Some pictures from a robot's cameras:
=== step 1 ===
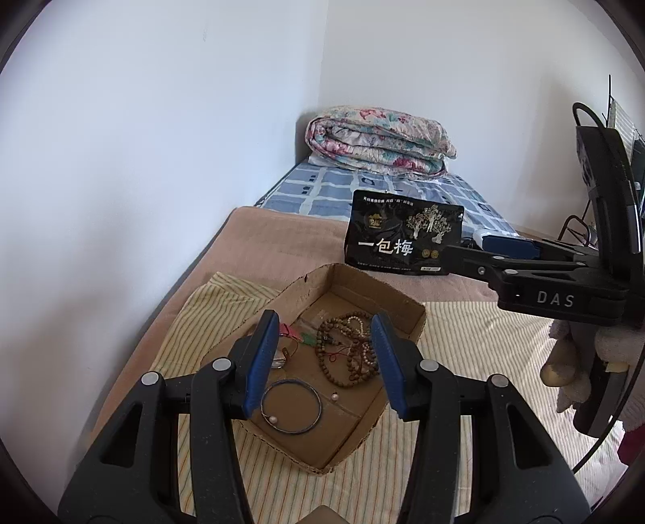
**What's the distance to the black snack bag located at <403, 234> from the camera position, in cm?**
46.0 cm

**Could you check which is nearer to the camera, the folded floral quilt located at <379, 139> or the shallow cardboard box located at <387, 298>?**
The shallow cardboard box

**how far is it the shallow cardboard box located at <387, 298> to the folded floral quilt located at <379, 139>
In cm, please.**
94.7 cm

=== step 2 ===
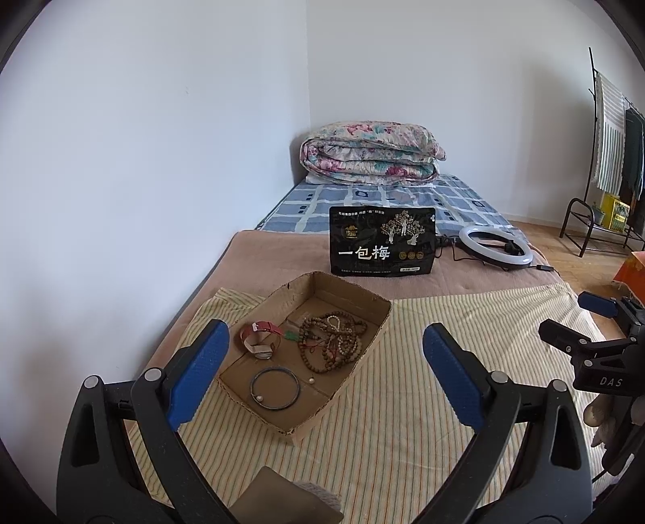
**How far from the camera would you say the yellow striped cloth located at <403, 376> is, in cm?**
31.8 cm

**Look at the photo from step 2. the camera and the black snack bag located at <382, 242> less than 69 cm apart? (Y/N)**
Y

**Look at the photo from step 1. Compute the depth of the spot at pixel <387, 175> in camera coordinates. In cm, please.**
113.9 cm

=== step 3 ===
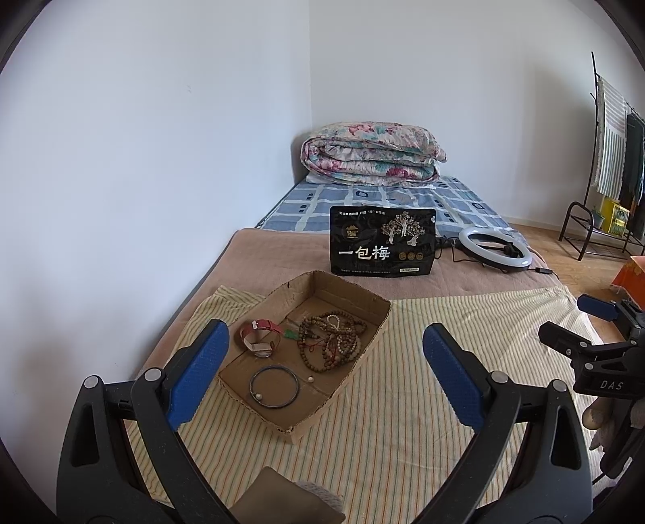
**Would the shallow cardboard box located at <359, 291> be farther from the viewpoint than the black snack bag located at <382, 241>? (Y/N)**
N

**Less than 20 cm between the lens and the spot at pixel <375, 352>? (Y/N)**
N

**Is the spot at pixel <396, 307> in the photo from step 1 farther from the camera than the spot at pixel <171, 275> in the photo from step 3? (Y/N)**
N

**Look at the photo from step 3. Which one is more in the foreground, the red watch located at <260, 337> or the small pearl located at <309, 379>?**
The small pearl

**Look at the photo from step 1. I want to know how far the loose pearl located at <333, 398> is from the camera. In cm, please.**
25.4 cm

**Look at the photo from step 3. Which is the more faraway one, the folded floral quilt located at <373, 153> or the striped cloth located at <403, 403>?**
The folded floral quilt

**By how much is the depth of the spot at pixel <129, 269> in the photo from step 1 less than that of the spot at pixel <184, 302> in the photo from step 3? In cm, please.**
19.7 cm

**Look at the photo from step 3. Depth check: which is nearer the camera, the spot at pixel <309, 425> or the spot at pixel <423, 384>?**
The spot at pixel <309, 425>

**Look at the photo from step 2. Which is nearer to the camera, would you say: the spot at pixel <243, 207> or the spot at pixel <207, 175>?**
The spot at pixel <207, 175>

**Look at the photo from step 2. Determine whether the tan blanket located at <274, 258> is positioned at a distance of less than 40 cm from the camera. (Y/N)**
N

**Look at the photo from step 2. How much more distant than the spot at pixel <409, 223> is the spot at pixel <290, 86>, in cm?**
52.1 cm

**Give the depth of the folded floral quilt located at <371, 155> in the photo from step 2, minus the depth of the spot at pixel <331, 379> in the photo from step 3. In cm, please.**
83.0 cm

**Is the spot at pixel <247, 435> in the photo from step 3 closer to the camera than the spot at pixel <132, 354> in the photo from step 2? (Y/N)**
Y

